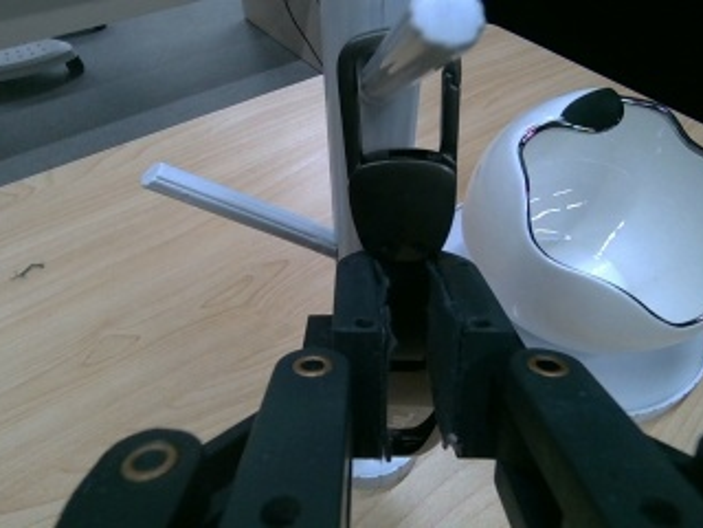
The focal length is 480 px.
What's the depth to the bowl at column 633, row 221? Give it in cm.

27 cm

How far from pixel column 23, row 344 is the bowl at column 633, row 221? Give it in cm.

35 cm

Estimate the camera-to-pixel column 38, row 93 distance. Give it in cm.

152 cm

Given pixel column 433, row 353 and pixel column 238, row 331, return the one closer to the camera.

pixel column 433, row 353

